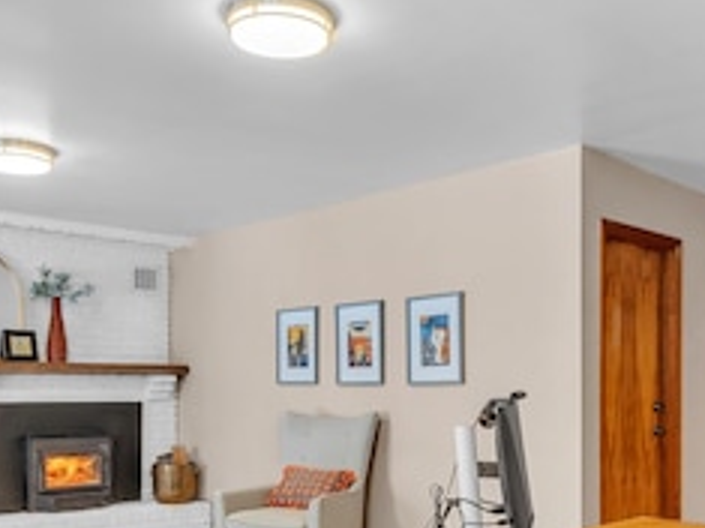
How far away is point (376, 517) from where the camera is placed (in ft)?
17.6

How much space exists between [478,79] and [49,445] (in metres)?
4.12

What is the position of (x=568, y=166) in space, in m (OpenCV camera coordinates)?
(1.08, -0.46, 4.66)

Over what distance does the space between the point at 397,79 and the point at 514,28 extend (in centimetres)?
61

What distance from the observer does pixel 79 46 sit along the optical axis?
11.2ft

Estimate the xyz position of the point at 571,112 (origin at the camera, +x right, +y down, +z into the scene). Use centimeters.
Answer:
(96, -64, 412)

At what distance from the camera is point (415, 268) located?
5.37m

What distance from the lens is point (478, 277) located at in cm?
503

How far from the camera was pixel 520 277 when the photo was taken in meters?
4.81

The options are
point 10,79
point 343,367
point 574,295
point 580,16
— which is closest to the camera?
point 580,16

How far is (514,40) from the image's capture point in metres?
3.35

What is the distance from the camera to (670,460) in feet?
17.0

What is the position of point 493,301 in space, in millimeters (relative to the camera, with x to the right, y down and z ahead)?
(768, 221, 4933)

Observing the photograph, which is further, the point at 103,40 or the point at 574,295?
the point at 574,295

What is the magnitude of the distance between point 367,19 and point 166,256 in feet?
14.5

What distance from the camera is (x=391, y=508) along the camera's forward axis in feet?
17.4

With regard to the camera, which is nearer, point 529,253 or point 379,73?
point 379,73

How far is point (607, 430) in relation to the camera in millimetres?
4805

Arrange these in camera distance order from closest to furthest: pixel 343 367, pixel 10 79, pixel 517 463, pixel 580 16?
1. pixel 517 463
2. pixel 580 16
3. pixel 10 79
4. pixel 343 367

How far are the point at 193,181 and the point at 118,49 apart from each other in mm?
1972

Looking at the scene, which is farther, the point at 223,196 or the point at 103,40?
the point at 223,196

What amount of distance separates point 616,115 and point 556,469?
173 centimetres

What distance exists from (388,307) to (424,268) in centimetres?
35
